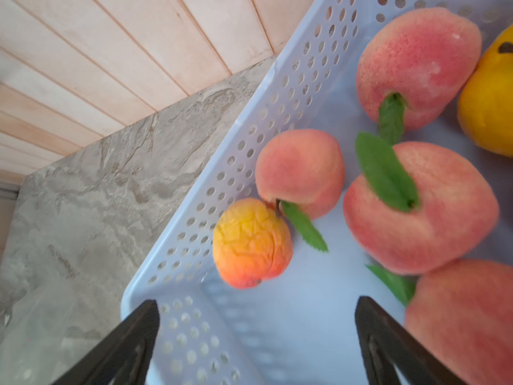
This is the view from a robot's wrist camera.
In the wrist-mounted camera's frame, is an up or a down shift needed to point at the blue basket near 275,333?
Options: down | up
down
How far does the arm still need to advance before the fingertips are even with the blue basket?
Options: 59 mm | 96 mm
59 mm
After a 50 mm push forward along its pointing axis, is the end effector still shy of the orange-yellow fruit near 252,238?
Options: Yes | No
Yes
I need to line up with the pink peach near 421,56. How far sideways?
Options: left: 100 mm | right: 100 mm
right: 100 mm
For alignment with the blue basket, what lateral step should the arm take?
right: 19 mm
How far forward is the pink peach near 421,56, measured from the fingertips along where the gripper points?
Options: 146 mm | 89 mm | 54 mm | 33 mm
89 mm
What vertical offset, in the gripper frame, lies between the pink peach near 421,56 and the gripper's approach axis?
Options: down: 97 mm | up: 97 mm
up: 97 mm
